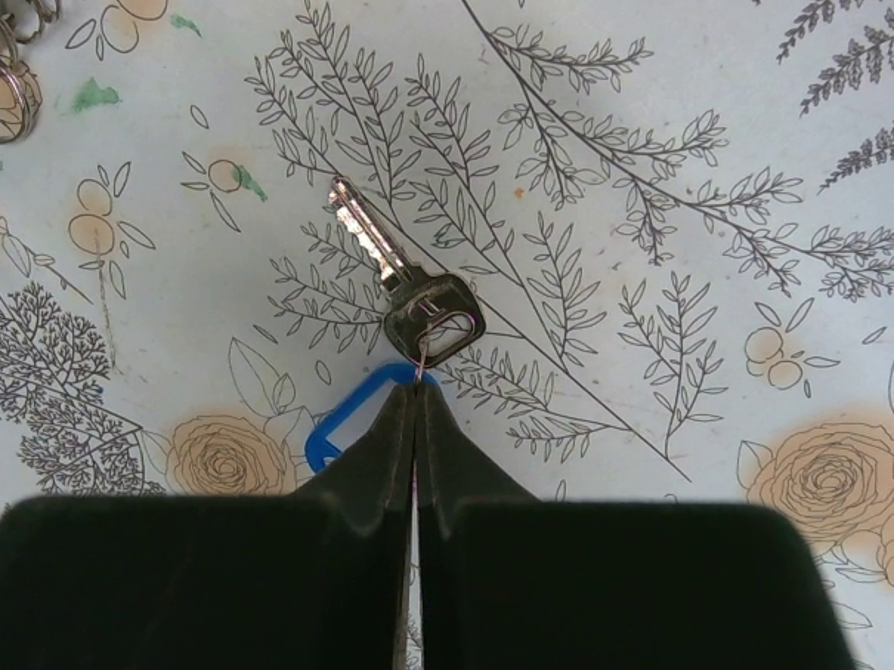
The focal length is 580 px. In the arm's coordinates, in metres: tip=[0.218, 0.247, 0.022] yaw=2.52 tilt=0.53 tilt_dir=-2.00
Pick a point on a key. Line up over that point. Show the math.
Key: pixel (426, 300)
Spot straight below the gripper: (420, 382)
Error right in the image ≈ 0.002 m
Error up in the image ≈ 0.025 m
Image right, in the arm's axes = (cos(yaw), sin(yaw)) = (cos(2.52), sin(2.52)) = (-0.813, 0.582)
Image up, in the arm's axes = (-sin(yaw), cos(yaw)) = (-0.582, -0.813)
Move = error right × image right + error up × image up = 0.002 × (-0.813, 0.582) + 0.025 × (-0.582, -0.813) = (-0.016, -0.019) m
Target = tip + move = (0.218, 0.247) + (-0.016, -0.019) = (0.202, 0.228) m
Distance to move = √((-0.016)² + (-0.019)²) = 0.025 m
Already lined up (within 0.02 m)? 0.025 ≥ 0.02, so no
